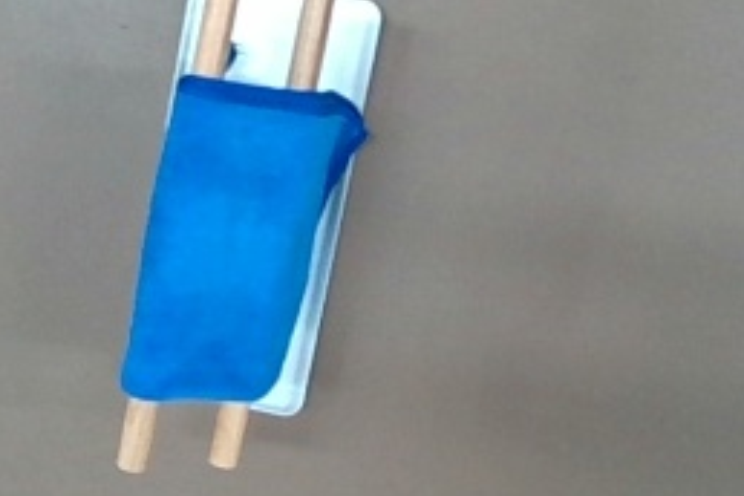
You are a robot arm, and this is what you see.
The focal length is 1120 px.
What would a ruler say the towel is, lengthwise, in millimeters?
approx. 148 mm
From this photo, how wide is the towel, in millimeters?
approx. 80 mm
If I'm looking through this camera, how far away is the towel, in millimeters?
approx. 507 mm
